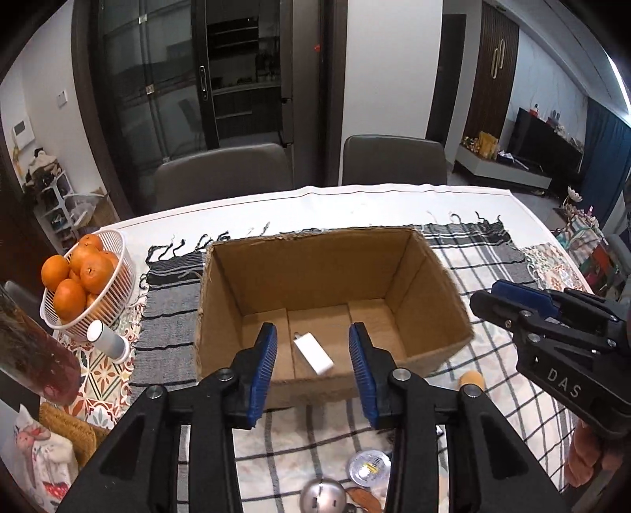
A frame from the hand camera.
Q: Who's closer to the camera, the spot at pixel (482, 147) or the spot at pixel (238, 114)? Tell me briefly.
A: Should be the spot at pixel (482, 147).
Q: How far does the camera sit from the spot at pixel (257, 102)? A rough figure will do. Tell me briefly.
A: 8 ft, roughly.
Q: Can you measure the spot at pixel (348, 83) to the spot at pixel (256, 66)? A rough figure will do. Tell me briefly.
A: My estimate is 8 ft.
